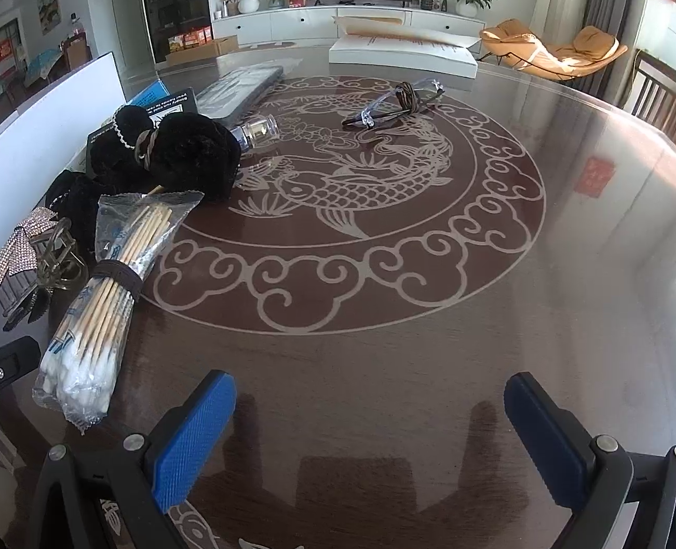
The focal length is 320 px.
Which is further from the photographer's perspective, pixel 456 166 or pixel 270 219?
pixel 456 166

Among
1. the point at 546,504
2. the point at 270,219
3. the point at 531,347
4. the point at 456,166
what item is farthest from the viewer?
the point at 456,166

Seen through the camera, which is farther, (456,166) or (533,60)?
(533,60)

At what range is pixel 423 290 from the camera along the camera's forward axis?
14.5 cm

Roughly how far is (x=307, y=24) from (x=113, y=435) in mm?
2991

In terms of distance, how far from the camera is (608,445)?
50 millimetres

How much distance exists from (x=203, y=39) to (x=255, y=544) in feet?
10.907

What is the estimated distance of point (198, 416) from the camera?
8.2 cm

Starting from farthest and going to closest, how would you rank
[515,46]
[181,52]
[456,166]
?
1. [181,52]
2. [515,46]
3. [456,166]

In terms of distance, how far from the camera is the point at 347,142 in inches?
8.95

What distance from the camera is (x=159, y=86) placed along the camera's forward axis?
215 millimetres

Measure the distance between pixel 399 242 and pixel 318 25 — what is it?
2871 mm

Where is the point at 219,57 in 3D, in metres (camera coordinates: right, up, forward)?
(-0.227, 0.395, 0.459)

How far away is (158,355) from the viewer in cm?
12.9

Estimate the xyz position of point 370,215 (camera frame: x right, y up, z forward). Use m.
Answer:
(0.018, 0.033, 0.177)

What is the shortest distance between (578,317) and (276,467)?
158 mm

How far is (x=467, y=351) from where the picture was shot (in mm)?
126

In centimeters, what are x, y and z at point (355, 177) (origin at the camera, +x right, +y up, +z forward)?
(1.1, 6.3, 19.9)

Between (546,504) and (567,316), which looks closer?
(546,504)

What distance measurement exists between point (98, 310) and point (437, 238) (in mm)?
173

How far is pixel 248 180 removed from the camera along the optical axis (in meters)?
0.202

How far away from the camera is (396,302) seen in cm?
14.2

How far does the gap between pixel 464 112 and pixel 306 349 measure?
271 millimetres
